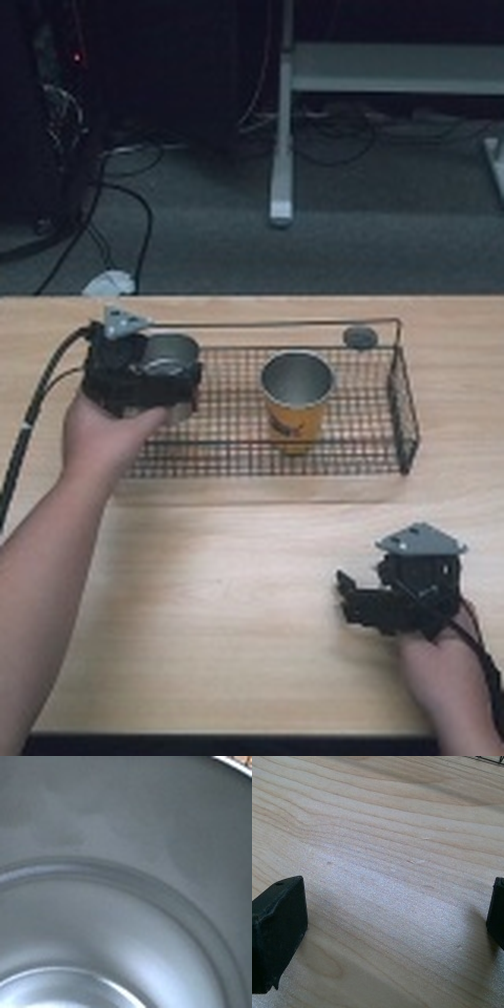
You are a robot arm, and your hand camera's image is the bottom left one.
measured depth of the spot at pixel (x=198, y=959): 12 cm
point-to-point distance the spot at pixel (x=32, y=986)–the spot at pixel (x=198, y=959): 4 cm
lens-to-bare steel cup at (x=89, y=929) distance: 13 cm
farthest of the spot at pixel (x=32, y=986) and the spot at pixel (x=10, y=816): The spot at pixel (x=32, y=986)
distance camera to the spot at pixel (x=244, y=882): 10 cm
